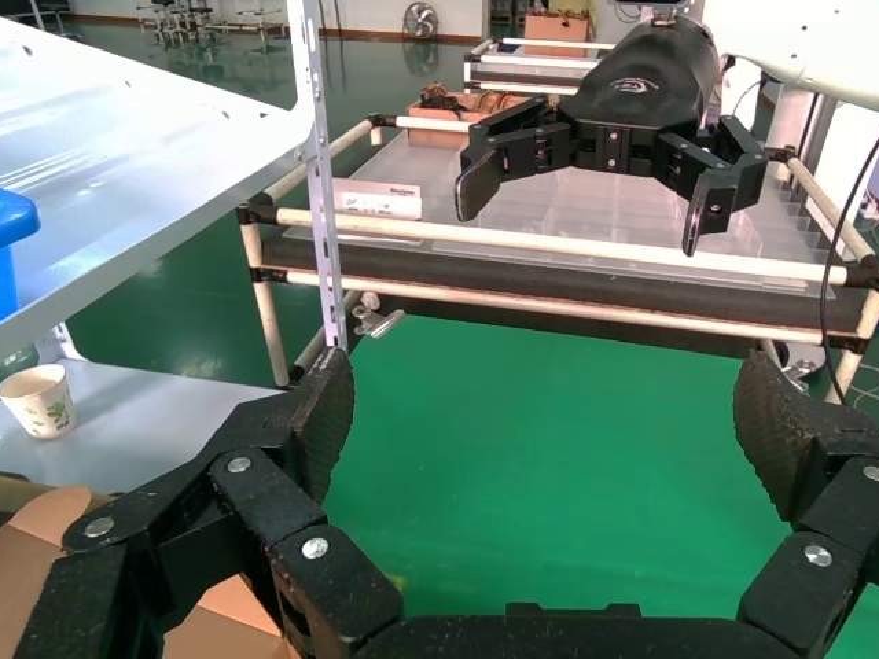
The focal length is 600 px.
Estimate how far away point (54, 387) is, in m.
0.759
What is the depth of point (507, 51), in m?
3.092
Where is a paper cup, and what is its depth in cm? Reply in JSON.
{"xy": [39, 402], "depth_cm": 74.5}
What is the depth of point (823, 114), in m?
1.708
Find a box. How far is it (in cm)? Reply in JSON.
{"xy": [2, 563], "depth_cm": 40.2}
